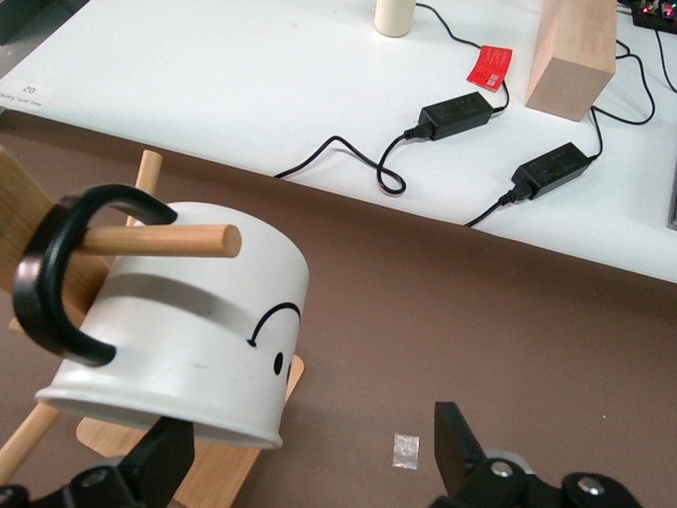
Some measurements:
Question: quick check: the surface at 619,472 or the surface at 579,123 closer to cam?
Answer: The surface at 619,472.

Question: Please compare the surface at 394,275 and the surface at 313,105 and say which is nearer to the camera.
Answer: The surface at 394,275.

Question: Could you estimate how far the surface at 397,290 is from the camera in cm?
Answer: Approximately 48.6 cm.

